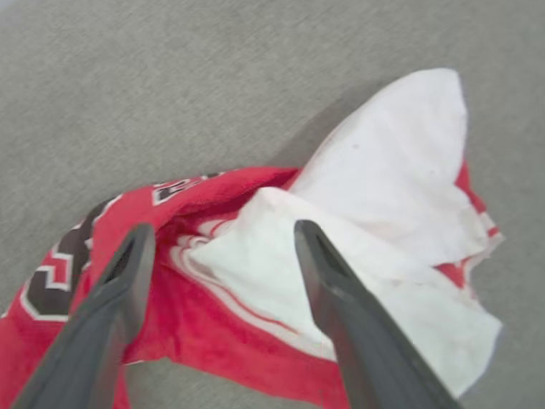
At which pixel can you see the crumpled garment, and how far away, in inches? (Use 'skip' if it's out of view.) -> (236, 290), 6.6 in
